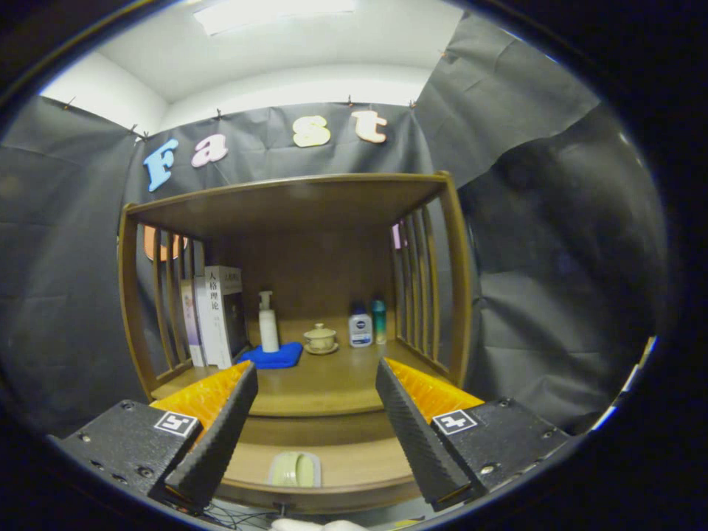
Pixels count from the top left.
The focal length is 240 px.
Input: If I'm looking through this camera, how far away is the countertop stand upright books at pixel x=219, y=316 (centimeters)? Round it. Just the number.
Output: 43
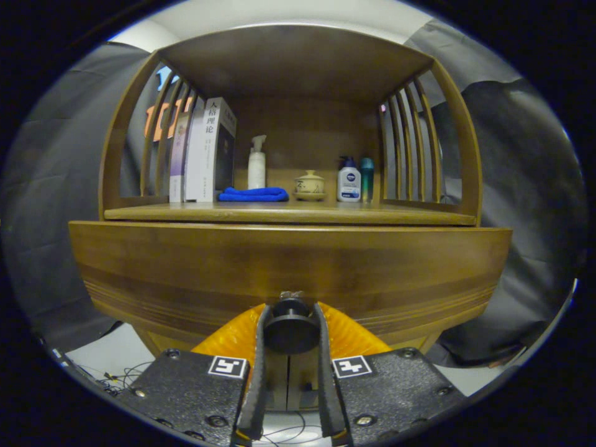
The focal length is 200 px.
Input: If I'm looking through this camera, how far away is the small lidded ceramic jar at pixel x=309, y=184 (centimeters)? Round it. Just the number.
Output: 46
